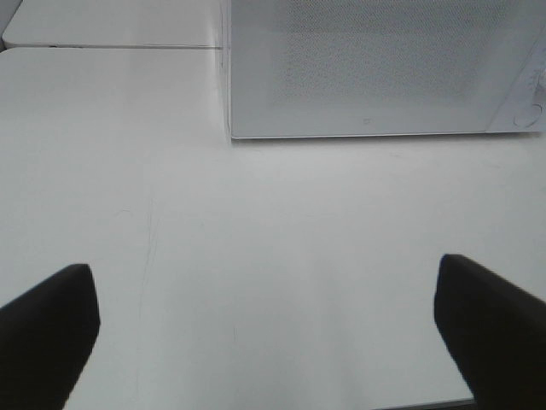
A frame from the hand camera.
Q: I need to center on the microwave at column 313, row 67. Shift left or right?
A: From what I can see, right.
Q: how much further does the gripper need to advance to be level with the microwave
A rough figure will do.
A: Looks like 15 inches.
